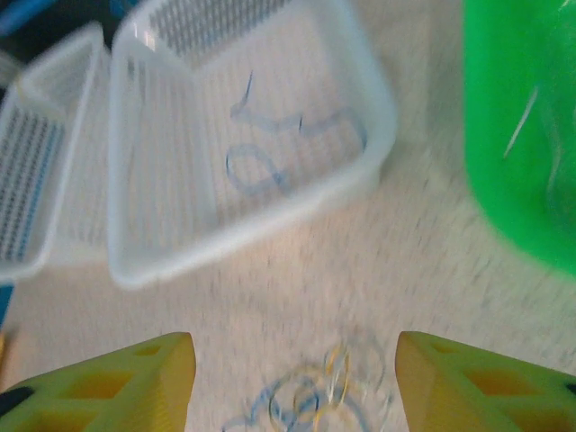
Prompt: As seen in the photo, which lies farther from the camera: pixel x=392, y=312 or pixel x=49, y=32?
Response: pixel x=49, y=32

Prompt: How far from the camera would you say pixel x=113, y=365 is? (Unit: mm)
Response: 73mm

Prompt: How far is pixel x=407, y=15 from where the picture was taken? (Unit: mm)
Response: 346mm

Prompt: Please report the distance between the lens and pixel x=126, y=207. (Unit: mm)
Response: 329mm

